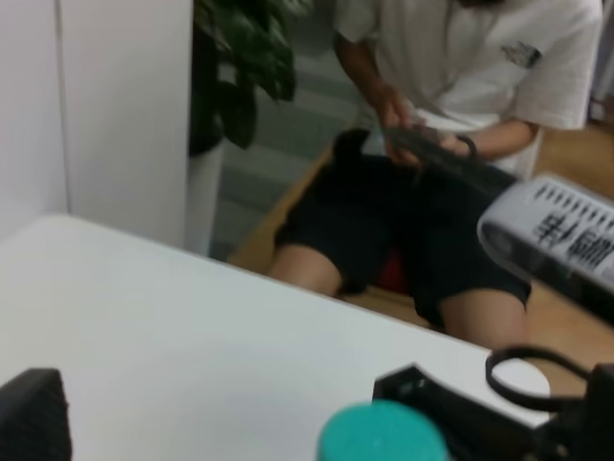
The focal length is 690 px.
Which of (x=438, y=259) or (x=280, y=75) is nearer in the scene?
(x=438, y=259)

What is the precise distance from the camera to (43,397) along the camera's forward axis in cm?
10.3

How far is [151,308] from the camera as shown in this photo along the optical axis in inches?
25.87

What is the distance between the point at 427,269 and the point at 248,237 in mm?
954

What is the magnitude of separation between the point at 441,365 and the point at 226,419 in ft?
0.700

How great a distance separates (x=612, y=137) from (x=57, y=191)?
2.999 metres

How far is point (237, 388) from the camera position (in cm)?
58.6

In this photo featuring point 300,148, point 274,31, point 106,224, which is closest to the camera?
point 106,224

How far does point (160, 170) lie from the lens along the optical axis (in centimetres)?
100.7

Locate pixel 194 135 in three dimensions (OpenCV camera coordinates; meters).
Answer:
(-0.237, -0.201, 1.464)

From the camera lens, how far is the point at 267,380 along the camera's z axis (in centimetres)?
60.0

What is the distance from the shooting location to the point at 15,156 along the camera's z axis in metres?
0.686

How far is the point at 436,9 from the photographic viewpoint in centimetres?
116.0

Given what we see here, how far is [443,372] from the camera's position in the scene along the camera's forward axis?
2.104ft

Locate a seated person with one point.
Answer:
(450, 140)

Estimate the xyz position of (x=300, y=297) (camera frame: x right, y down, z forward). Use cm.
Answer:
(-0.6, 6.8, 70.5)

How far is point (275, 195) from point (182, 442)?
1746 mm

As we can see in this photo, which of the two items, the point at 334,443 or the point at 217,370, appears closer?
the point at 334,443
